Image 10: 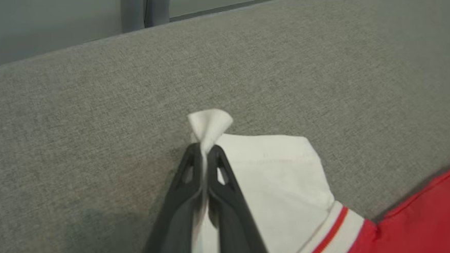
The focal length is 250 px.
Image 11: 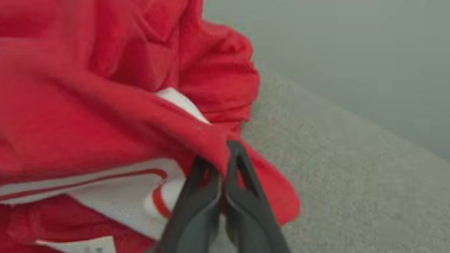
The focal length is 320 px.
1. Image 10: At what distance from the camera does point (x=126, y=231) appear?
4.4 in
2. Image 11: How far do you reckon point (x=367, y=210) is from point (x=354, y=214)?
0.4 in
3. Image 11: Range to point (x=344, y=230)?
7.4 in
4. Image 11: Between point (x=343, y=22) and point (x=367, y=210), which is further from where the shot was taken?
point (x=343, y=22)
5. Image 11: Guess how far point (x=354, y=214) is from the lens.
7.8 in
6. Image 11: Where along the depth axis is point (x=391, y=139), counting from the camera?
10.3 in
